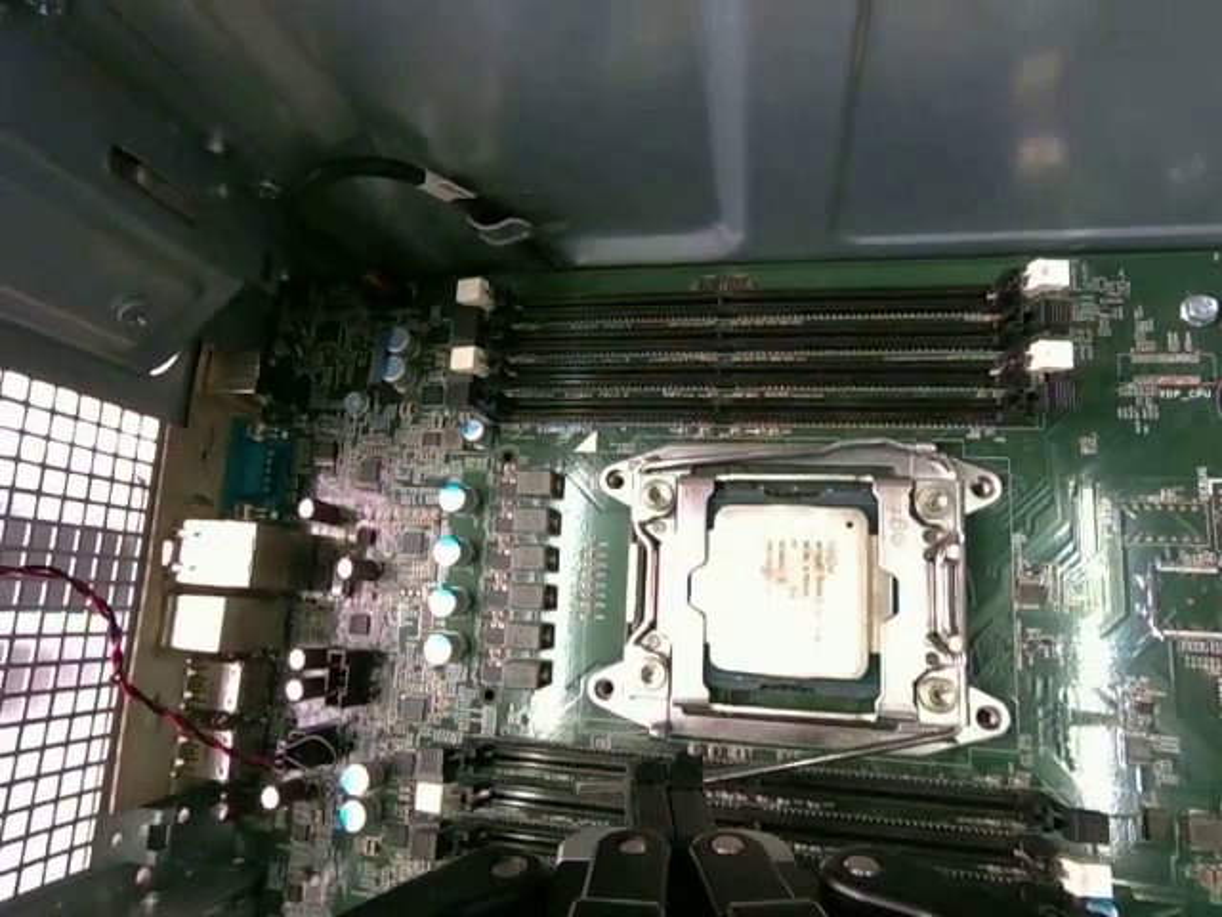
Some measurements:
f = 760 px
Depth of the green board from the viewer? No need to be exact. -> 7 in, roughly.
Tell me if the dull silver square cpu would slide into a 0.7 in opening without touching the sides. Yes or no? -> No.
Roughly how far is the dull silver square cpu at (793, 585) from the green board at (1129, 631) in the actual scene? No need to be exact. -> The distance is about 3 in.
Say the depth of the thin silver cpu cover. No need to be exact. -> Its depth is about 8 in.
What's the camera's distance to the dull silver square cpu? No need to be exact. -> Depth: 7 in.
